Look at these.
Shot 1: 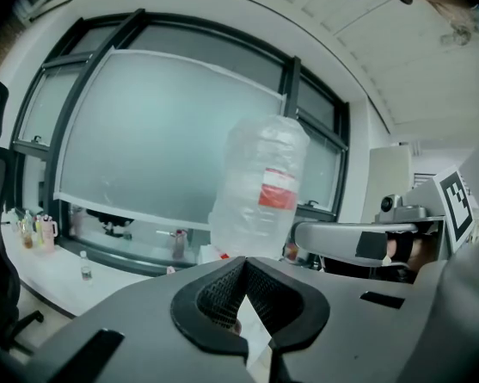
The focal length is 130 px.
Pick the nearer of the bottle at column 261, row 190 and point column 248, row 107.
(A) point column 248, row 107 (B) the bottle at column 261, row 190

(B) the bottle at column 261, row 190

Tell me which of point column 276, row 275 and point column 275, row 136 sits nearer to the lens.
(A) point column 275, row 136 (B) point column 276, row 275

(B) point column 276, row 275

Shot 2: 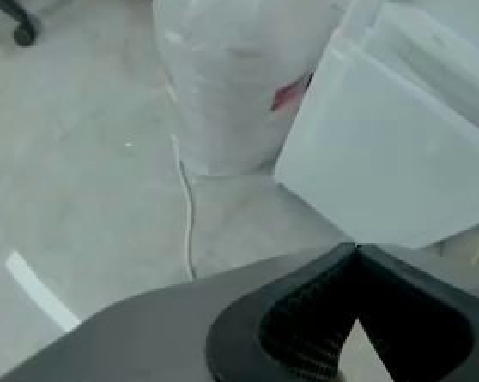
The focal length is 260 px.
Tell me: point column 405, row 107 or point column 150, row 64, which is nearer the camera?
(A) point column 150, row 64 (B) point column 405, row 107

(B) point column 405, row 107

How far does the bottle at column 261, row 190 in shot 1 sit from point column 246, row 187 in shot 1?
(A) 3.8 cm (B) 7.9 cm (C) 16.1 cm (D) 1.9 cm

(A) 3.8 cm

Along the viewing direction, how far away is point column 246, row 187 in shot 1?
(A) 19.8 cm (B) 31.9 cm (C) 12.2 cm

(B) 31.9 cm

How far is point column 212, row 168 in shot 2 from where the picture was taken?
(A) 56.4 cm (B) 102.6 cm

(A) 56.4 cm

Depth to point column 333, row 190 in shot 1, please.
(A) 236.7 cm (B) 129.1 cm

(B) 129.1 cm

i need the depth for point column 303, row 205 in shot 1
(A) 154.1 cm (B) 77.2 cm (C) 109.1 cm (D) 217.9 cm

(C) 109.1 cm

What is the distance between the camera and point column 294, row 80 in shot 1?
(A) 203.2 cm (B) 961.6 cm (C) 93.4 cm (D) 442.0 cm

(C) 93.4 cm

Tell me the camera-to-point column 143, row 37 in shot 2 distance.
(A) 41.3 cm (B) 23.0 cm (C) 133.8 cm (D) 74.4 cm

(D) 74.4 cm

